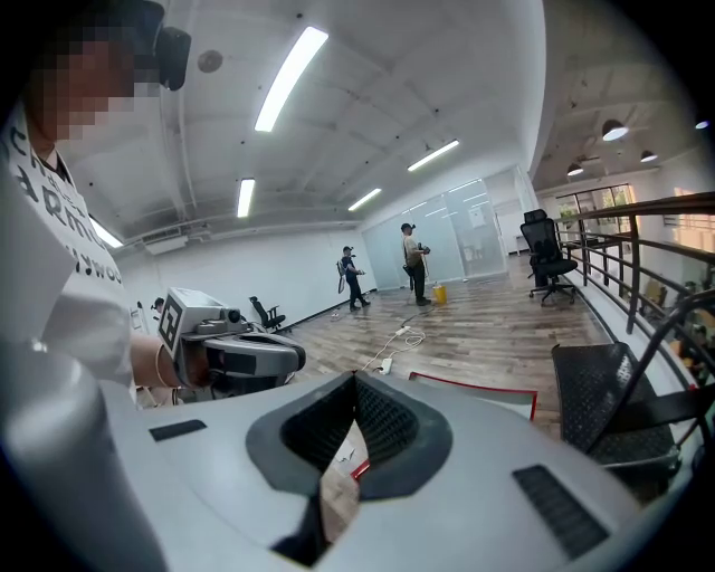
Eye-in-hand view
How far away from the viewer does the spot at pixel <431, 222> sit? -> 14.1 ft
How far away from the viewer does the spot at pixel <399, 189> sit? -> 15.2 ft
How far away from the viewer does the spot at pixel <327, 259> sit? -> 17.2 ft
